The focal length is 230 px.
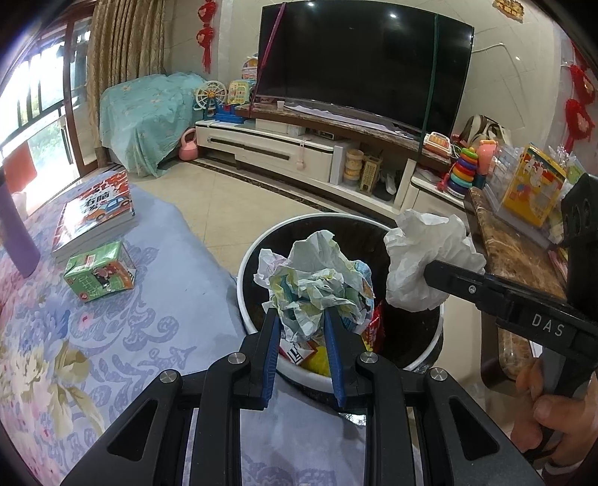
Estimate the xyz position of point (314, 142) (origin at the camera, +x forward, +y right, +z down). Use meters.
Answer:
(1.048, 0.057, -0.566)

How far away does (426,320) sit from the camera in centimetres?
19.2

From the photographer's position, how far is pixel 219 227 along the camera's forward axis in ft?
3.310

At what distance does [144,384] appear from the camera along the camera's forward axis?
0.132 metres

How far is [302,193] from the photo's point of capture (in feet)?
4.063

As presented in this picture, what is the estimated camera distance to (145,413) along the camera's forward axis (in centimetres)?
4.7

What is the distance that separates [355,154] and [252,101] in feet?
2.289

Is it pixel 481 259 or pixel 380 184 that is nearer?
pixel 481 259

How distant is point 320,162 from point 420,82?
65.9cm

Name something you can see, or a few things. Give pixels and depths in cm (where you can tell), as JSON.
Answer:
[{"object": "green carton", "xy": [98, 271]}, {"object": "tabletop", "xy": [156, 299], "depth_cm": 18.9}, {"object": "open bin", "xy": [250, 262], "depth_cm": 20.9}, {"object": "crumpled printed paper wad", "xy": [318, 284], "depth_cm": 11.7}]

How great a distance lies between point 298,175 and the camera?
119.5cm

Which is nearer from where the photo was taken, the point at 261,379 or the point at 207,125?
the point at 261,379

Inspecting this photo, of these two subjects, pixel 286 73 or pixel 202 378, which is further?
pixel 286 73

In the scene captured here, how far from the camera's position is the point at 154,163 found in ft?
4.148

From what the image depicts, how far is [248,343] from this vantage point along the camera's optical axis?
0.302 ft

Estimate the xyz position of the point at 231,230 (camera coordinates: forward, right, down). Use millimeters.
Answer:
(1004, -321, -120)

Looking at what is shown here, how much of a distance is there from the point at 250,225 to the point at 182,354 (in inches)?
36.05

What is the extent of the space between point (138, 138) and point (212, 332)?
160.9 cm
